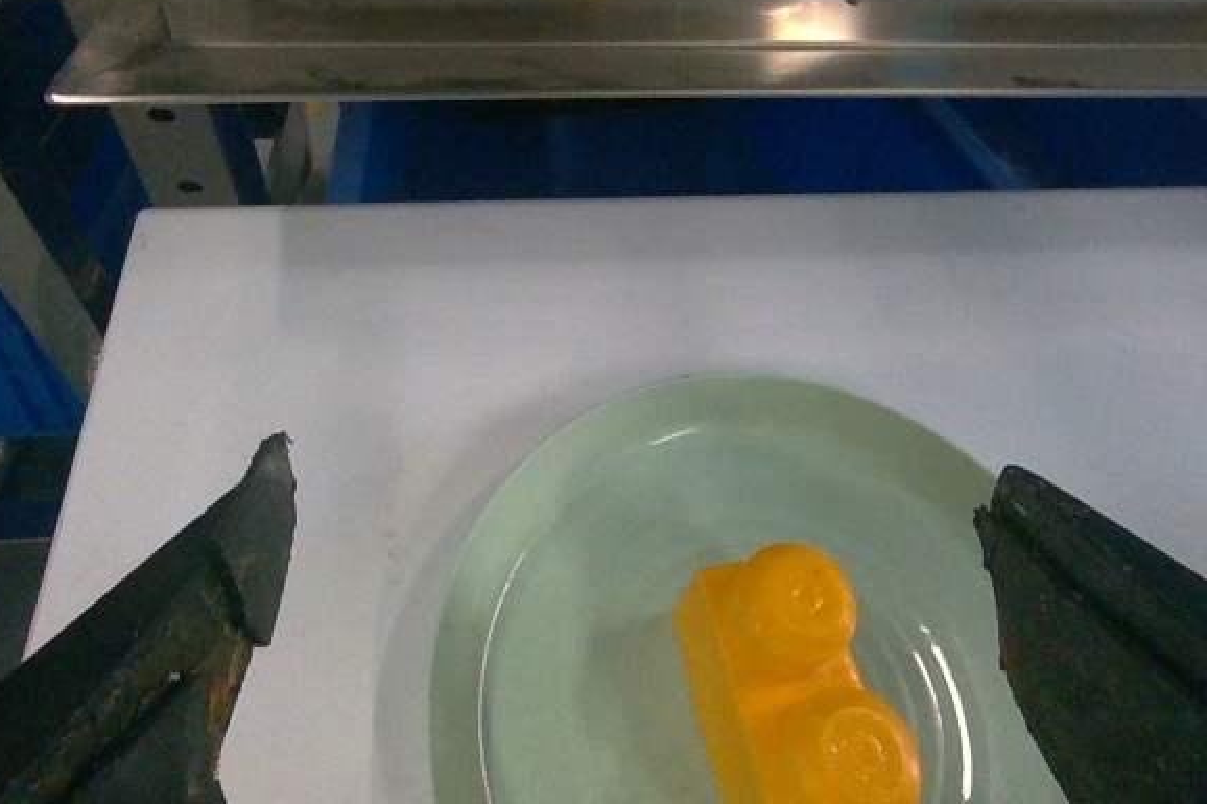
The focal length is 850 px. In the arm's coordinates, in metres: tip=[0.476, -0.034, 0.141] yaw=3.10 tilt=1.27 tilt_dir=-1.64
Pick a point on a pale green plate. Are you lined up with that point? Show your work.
Pale green plate: at (560, 679)
Going straight down, the gripper lands at: (565, 795)
Offset right in the picture ≈ -0.001 m
Offset up in the picture ≈ 0.027 m
Picture right, in the arm's axes = (cos(yaw), sin(yaw)) = (cos(3.10), sin(3.10)) = (-0.999, 0.042)
Picture up, in the arm's axes = (-sin(yaw), cos(yaw)) = (-0.042, -0.999)
Move = offset right × picture right + offset up × picture up = -0.001 × (-0.999, 0.042) + 0.027 × (-0.042, -0.999) = (0.000, -0.027) m
Goal = tip + move = (0.476, -0.034) + (0.000, -0.027) = (0.476, -0.061) m
Length of the move = √(0.000² + (-0.027)²) = 0.027 m
Lined up (within 0.02 m)? 0.027 ≥ 0.02, so no
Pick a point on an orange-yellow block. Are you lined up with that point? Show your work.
Orange-yellow block: at (796, 731)
Going straight down, the gripper lands at: (565, 795)
Offset right in the picture ≈ 0.044 m
Offset up in the picture ≈ 0.000 m
Picture right, in the arm's axes = (cos(yaw), sin(yaw)) = (cos(3.10), sin(3.10)) = (-0.999, 0.042)
Picture up, in the arm's axes = (-sin(yaw), cos(yaw)) = (-0.042, -0.999)
Move = offset right × picture right + offset up × picture up = 0.044 × (-0.999, 0.042) + 0.000 × (-0.042, -0.999) = (-0.044, 0.002) m
Goal = tip + move = (0.476, -0.034) + (-0.044, 0.002) = (0.432, -0.032) m
Length of the move = √((-0.044)² + 0.002²) = 0.044 m
Lined up (within 0.02 m)? 0.044 ≥ 0.02, so no
